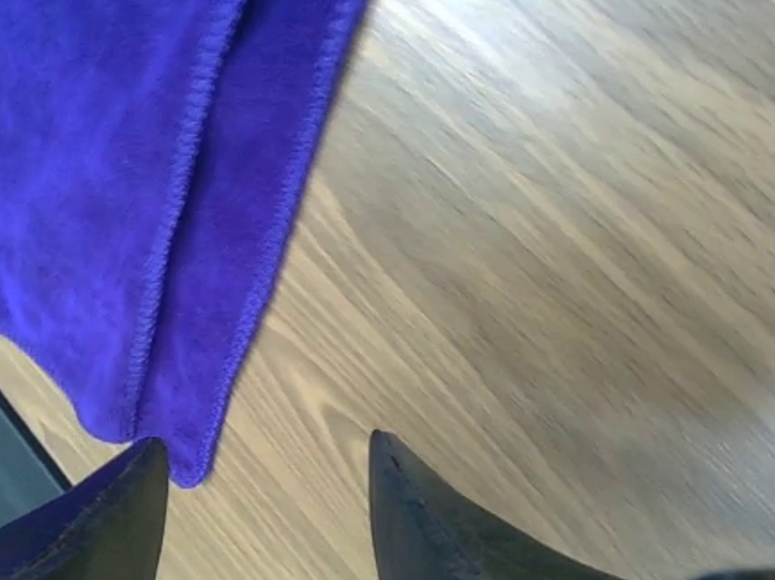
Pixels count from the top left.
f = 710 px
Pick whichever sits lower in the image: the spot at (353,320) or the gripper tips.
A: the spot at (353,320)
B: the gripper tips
B
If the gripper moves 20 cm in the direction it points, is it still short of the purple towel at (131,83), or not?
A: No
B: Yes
A
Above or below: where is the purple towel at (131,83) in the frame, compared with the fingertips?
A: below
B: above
B
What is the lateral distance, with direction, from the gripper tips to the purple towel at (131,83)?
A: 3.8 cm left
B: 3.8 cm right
A
